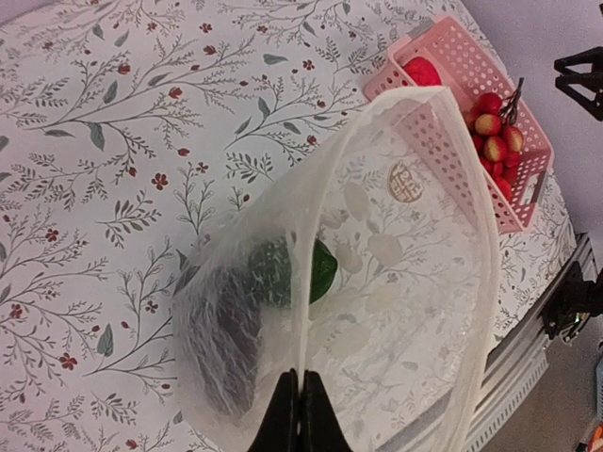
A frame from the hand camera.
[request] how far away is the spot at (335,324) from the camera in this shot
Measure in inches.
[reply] 13.6
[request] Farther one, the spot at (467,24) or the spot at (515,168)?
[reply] spot at (467,24)
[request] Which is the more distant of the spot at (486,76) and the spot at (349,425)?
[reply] spot at (486,76)
